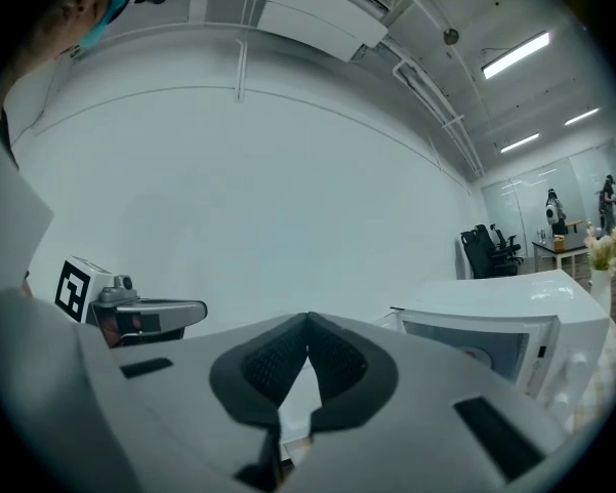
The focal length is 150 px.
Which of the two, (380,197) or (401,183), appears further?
(401,183)

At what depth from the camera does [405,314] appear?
33.1 cm

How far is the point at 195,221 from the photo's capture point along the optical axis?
0.476 m

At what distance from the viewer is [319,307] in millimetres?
625

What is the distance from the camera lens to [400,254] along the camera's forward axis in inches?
35.81

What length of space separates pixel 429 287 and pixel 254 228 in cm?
64.9

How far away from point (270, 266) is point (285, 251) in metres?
0.085

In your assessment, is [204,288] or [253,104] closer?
[204,288]

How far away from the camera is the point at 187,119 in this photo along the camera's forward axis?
18.21 inches

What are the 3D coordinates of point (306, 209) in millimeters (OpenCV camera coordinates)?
(-5, -162, 664)

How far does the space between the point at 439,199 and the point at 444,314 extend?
1.789m

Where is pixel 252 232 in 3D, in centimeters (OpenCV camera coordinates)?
(-20.7, -5.3, 55.7)

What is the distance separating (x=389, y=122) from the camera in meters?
1.211

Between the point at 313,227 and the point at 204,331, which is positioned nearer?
the point at 204,331

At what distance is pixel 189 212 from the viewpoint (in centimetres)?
46.9

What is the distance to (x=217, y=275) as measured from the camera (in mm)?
487

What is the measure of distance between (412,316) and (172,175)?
900mm
